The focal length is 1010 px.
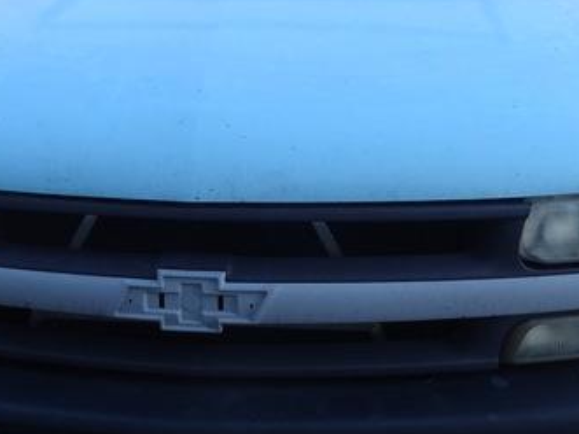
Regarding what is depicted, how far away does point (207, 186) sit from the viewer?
1.76 metres

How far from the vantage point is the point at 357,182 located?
1789mm

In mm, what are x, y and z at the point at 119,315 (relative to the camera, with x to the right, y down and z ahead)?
(-304, 176, 1815)

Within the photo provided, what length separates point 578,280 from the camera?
187cm

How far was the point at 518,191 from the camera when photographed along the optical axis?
182cm

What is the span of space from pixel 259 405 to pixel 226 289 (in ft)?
0.72

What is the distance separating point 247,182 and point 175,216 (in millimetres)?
138

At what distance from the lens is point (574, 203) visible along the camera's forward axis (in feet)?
6.06

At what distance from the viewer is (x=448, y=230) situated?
6.17 feet

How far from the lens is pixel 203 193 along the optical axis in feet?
5.78

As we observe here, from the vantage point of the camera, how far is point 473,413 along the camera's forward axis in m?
1.84

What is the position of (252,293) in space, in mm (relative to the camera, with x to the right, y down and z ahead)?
(-66, 132, 1793)

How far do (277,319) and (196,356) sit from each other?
0.17m

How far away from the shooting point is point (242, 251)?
1.87 meters

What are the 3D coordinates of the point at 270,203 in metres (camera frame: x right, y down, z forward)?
(-0.03, -0.02, 1.77)

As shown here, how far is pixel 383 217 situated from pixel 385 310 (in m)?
0.17

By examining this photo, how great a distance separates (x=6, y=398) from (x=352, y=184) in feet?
2.41

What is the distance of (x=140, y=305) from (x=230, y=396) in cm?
23
